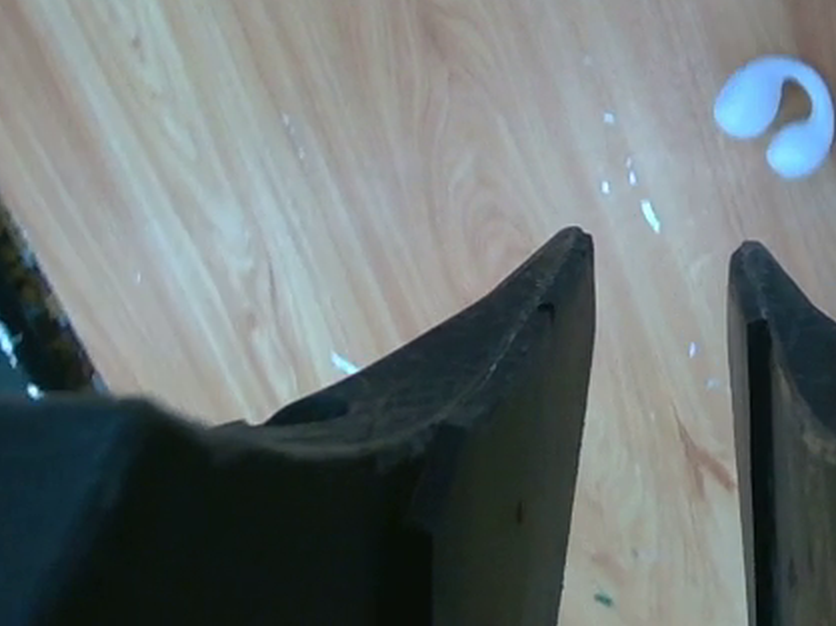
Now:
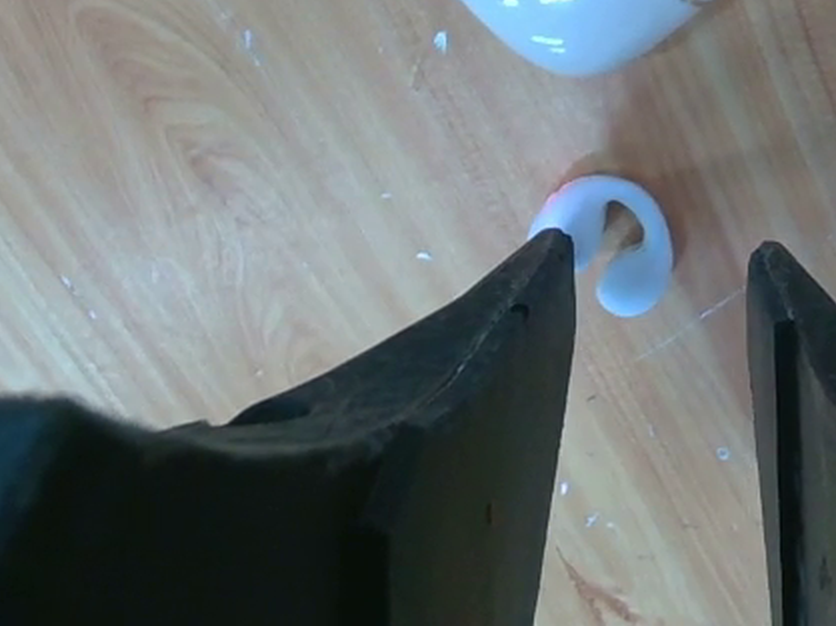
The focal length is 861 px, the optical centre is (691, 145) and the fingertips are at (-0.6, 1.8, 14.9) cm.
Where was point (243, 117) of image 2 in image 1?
out of view
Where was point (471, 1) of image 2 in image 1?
out of view
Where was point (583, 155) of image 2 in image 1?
[768, 36]
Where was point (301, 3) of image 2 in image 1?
out of view
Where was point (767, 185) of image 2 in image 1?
out of view
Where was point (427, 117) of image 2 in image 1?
out of view
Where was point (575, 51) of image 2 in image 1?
out of view
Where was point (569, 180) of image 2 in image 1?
[753, 59]
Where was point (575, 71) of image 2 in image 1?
out of view
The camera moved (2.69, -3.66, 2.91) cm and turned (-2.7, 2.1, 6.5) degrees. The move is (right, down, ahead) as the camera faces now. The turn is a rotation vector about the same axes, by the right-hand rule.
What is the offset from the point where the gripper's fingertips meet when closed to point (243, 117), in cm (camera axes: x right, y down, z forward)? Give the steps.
Same point in image 1: out of view, so can't triangulate
Depth ≈ 17.1 cm
Right of the camera = (x - centre x) · depth / focal length = (243 - 691) · 17.1 / 861 = -8.9 cm
Down from the camera = (y - centre y) · depth / focal length = (117 - 145) · 17.1 / 861 = -0.6 cm
From the fingertips = (right, down, depth) - fingertips = (-8.9, -0.6, 17.1) - (-0.6, 1.8, 14.9) = (-8.3, -2.4, 2.2) cm
Between the fingers? no
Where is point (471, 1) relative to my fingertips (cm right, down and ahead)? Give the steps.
Same point in image 1: out of view, so can't triangulate
Depth ≈ 13.0 cm
Right of the camera = (x - centre x) · depth / focal length = (471 - 691) · 13.0 / 861 = -3.3 cm
Down from the camera = (y - centre y) · depth / focal length = (1 - 145) · 13.0 / 861 = -2.2 cm
From the fingertips = (right, down, depth) - fingertips = (-3.3, -2.2, 13.0) - (-0.6, 1.8, 14.9) = (-2.7, -4.0, -1.9) cm
Between the fingers? no
